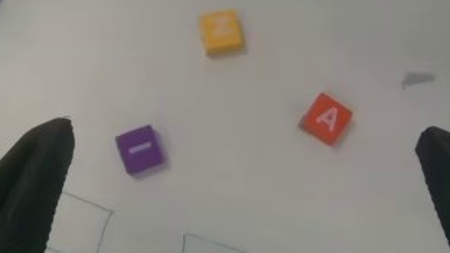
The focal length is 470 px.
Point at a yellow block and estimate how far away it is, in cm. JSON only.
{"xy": [219, 25], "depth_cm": 37.5}
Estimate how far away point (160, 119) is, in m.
0.378
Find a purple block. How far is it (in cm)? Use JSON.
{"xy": [140, 145], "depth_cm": 35.8}
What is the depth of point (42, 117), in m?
0.375
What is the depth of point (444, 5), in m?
0.403
